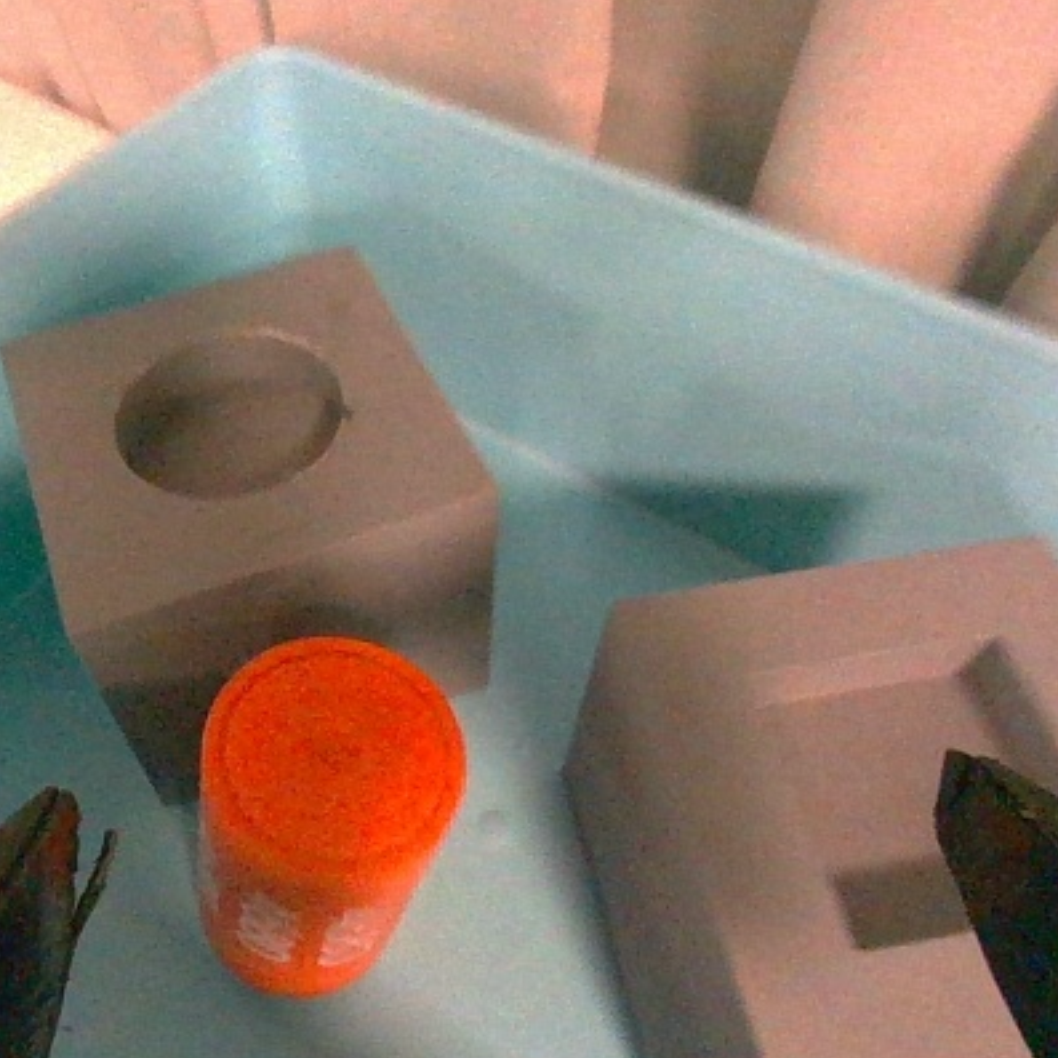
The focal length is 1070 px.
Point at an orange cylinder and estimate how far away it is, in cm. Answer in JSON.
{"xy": [331, 811], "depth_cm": 17.0}
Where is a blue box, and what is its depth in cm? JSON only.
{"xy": [648, 257], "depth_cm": 26.0}
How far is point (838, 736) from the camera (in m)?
0.190
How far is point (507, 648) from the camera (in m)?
0.291
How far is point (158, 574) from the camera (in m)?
0.209
